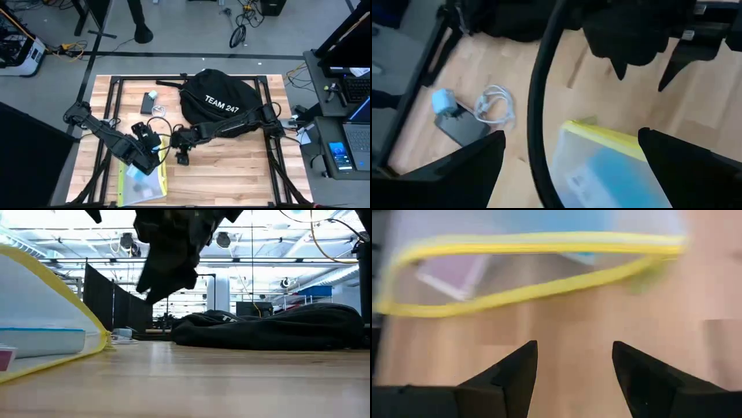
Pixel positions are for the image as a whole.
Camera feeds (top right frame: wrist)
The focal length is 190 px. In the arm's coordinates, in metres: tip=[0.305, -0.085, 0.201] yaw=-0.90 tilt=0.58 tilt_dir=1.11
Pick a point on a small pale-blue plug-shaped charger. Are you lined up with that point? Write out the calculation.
Small pale-blue plug-shaped charger: pixel (443, 102)
Going straight down, the gripper lands at: (599, 138)
Offset right in the image ≈ -0.310 m
Offset up in the image ≈ 0.073 m
Image right, in the arm's axes = (cos(yaw), sin(yaw)) = (cos(-0.90), sin(-0.90)) = (0.622, -0.783)
Image up, in the arm's axes = (-sin(yaw), cos(yaw)) = (0.783, 0.622)
Move = offset right * image right + offset up * image up = -0.310 * (0.622, -0.783) + 0.073 * (0.783, 0.622) = (-0.136, 0.288) m
Goal = tip + move = (0.305, -0.085) + (-0.136, 0.288) = (0.169, 0.203) m
Length of the move = sqrt((-0.136)^2 + 0.288^2) = 0.318 m
Lined up (within 0.02 m)? 0.318 >= 0.02, so no
